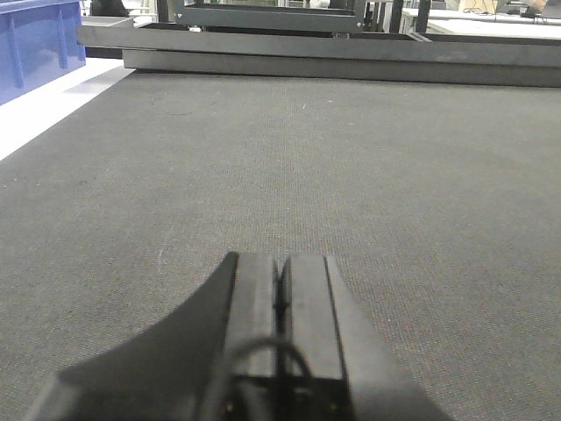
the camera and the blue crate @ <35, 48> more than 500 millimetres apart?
Yes
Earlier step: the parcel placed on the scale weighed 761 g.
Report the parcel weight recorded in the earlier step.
761 g
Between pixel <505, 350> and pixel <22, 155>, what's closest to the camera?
Pixel <505, 350>
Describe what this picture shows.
A wrist or hand-held gripper camera looks over a bare, dark grey, fabric-like surface, with dark gripper jaws at the bottom, part of a blue plastic container at the upper left and metal rails along the far edge.
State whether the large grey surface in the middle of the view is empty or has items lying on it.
Empty
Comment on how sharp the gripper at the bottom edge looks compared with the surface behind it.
The lower part of the gripper is blurry, while the surface behind it looks sharper.
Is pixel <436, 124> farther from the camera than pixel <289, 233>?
Yes
